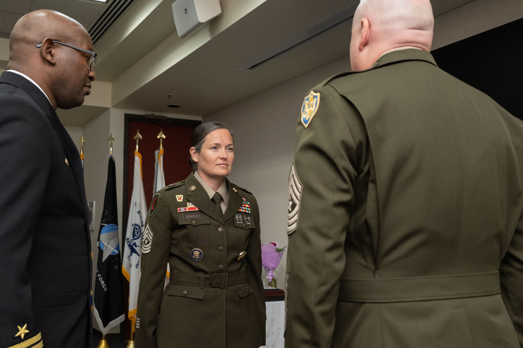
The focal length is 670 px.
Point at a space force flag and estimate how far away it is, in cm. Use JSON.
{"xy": [109, 262], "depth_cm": 394.5}
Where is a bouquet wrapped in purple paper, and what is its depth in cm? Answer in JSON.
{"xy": [271, 261], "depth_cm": 341.2}
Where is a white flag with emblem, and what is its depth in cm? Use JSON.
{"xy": [134, 237], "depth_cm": 397.8}
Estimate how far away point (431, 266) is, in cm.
156.5
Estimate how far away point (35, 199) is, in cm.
162.2
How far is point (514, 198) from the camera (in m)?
1.638
